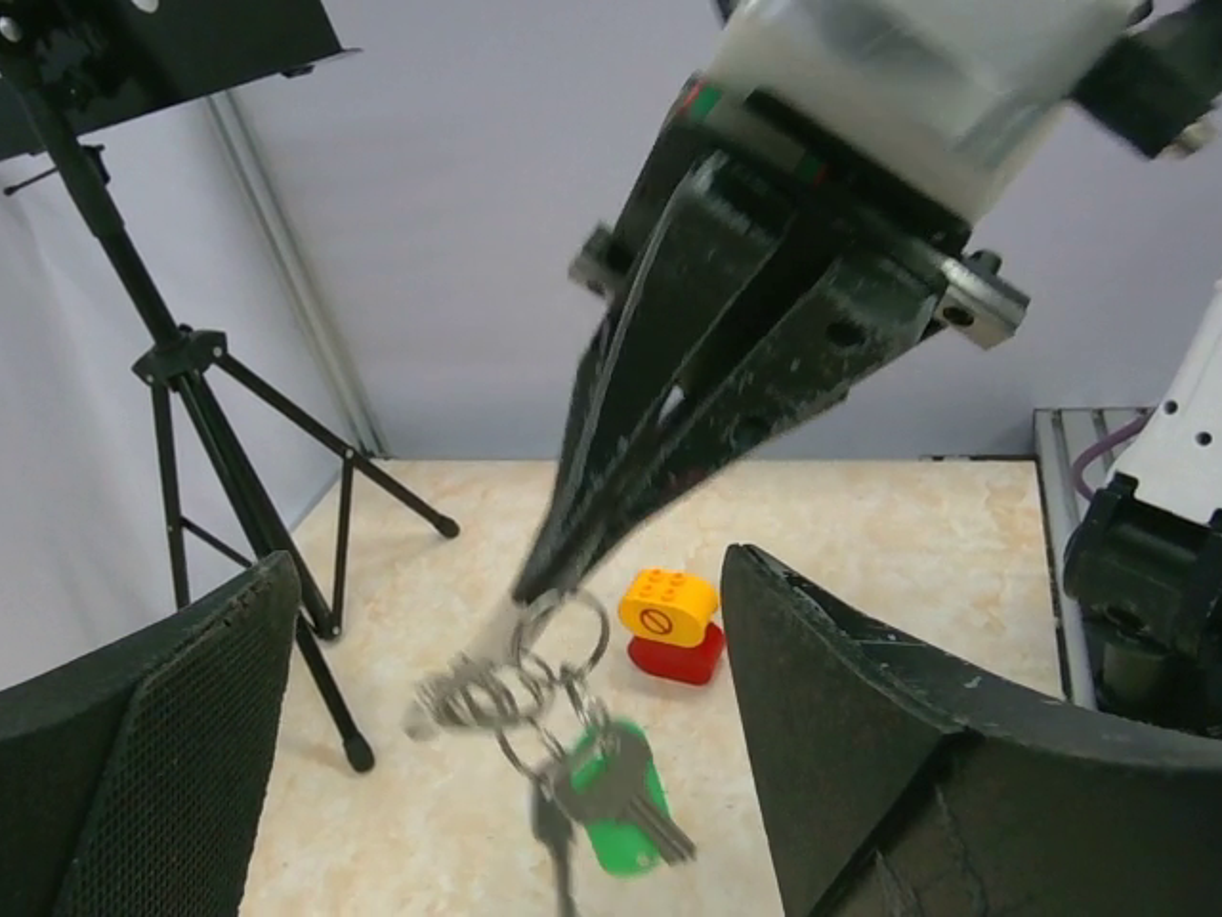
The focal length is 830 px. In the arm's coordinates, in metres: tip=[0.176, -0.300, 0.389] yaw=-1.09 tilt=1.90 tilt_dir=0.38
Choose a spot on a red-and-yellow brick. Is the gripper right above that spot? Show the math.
Red-and-yellow brick: pixel (671, 625)
Spot straight below the gripper: below the image
Error right in the image ≈ 0.016 m
Error up in the image ≈ 0.308 m
Image right, in the arm's axes = (cos(yaw), sin(yaw)) = (cos(-1.09), sin(-1.09)) = (0.462, -0.887)
Image up, in the arm's axes = (-sin(yaw), cos(yaw)) = (0.887, 0.462)
Move = error right · image right + error up · image up = 0.016 · (0.462, -0.887) + 0.308 · (0.887, 0.462) = (0.281, 0.128) m
Goal = tip + move = (0.176, -0.300) + (0.281, 0.128) = (0.457, -0.172) m
Length of the move = √(0.281² + 0.128²) = 0.309 m
Lined up (within 0.02 m)? 0.309 ≥ 0.02, so no
